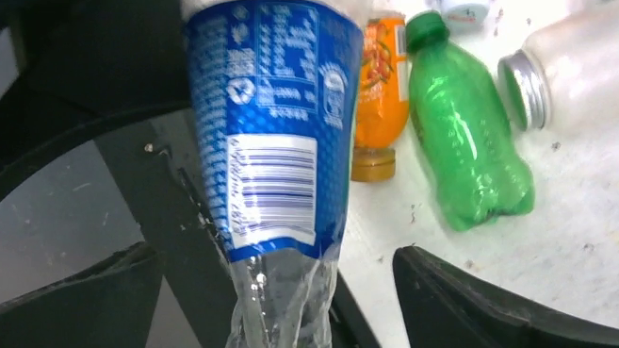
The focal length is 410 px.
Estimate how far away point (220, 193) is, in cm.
10.9
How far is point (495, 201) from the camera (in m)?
0.260
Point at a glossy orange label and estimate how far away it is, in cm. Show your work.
Location: (383, 66)
Endpoints: (380, 147), (389, 17)
Size in pixels = sqrt((389 - 380)^2 + (147 - 17)^2) = 130 px
Physical size: about 8.7 cm
Distance from the camera = focal length * physical size / size in pixels = 410 * 8.7 / 130 = 27.4 cm
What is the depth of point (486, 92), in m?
0.275
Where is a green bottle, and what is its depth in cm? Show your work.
Location: (462, 124)
Endpoints: (428, 12), (494, 217)
Size in pixels = sqrt((494 - 428)^2 + (217 - 12)^2) = 215 px
Physical size: about 15.5 cm
Distance from the camera = focal length * physical size / size in pixels = 410 * 15.5 / 215 = 29.6 cm
